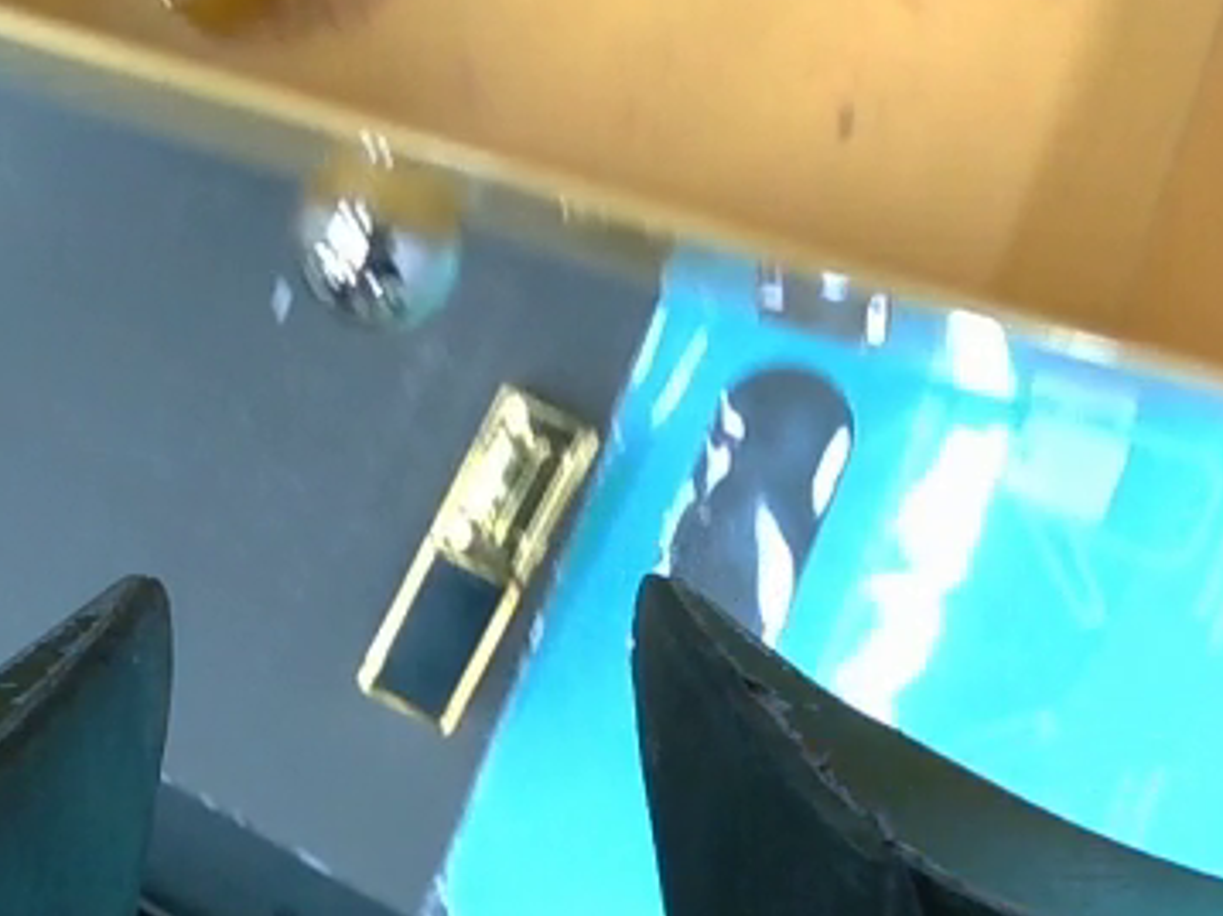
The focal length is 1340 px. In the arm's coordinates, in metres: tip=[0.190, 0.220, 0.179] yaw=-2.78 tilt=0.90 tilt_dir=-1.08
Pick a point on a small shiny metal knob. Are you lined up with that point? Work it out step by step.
Small shiny metal knob: at (377, 223)
Where the gripper would land if it went straight down: (514, 526)
Gap right in the image ≈ -0.006 m
Gap up in the image ≈ 0.045 m
Image right, in the arm's axes = (cos(yaw), sin(yaw)) = (cos(-2.78), sin(-2.78)) = (-0.935, -0.354)
Image up, in the arm's axes = (-sin(yaw), cos(yaw)) = (0.354, -0.935)
Move = gap right × image right + gap up × image up = -0.006 × (-0.935, -0.354) + 0.045 × (0.354, -0.935) = (0.022, -0.040) m
Target = tip + move = (0.190, 0.220) + (0.022, -0.040) = (0.212, 0.180) m
Distance to move = √(0.022² + (-0.040)²) = 0.046 m
Lined up (within 0.02 m)? 0.046 ≥ 0.02, so no
